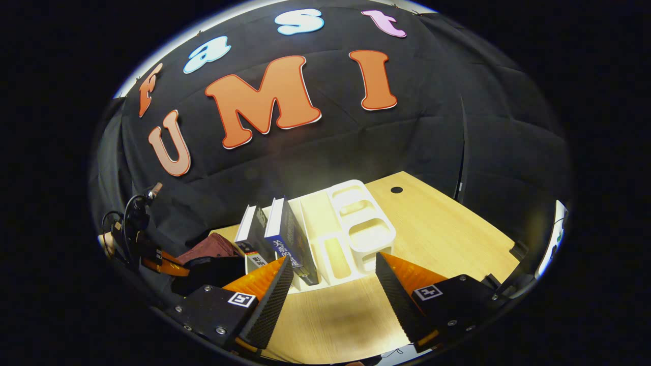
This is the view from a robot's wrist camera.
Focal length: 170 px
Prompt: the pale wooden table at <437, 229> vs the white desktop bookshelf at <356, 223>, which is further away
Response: pale wooden table

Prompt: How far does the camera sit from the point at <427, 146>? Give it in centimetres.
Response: 66.2

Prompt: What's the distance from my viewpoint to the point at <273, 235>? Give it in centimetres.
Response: 26.2

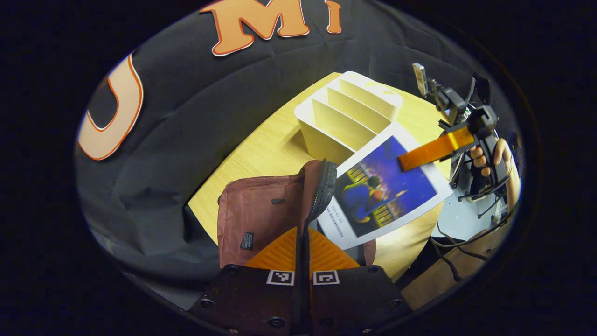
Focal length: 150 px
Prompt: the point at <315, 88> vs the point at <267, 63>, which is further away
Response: point at <315, 88>

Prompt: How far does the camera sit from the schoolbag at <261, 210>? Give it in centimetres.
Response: 32.8

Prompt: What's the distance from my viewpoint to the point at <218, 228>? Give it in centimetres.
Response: 30.9

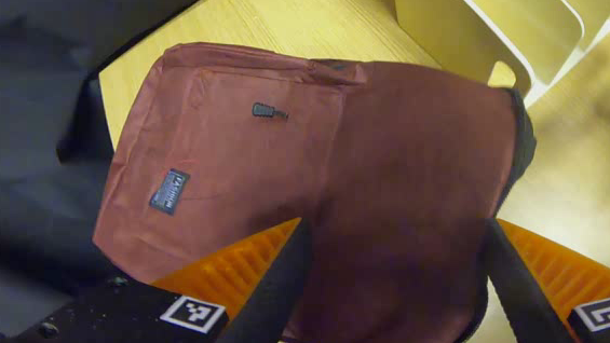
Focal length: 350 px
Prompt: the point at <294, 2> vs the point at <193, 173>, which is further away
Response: point at <294, 2>

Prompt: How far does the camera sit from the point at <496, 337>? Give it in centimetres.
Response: 30.9

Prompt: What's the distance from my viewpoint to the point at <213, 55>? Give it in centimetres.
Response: 30.8

